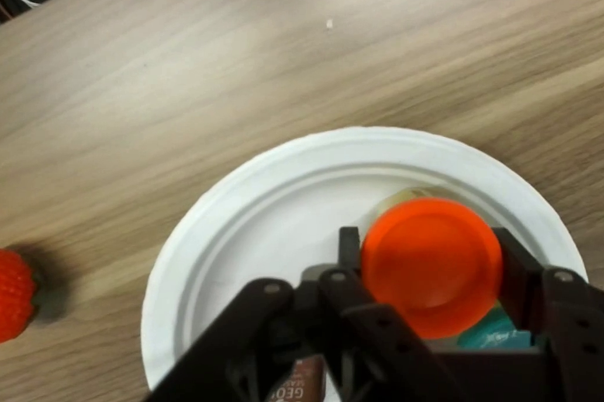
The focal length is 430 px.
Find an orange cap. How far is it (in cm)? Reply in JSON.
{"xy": [432, 267], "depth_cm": 15.2}
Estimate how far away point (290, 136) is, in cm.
20.3
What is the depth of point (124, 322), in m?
0.23
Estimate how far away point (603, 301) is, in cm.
12.1
